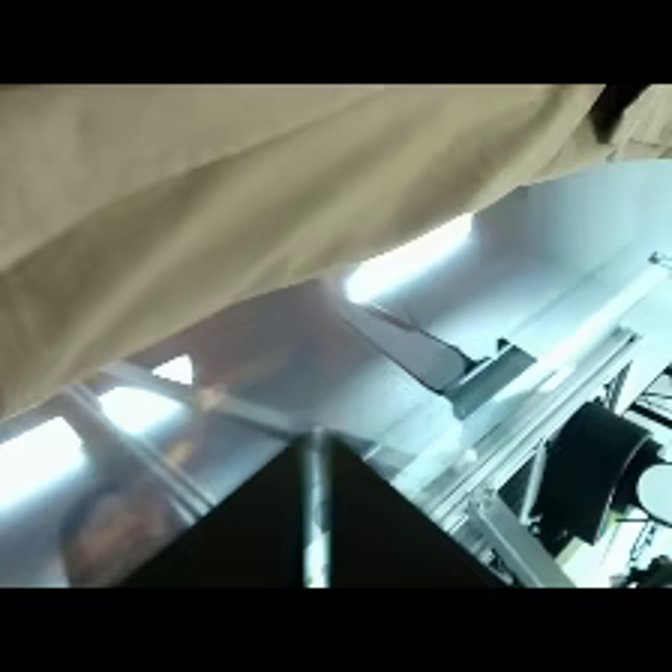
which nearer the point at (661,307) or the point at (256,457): The point at (256,457).
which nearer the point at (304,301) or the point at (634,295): The point at (304,301).
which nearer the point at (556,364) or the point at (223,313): The point at (223,313).
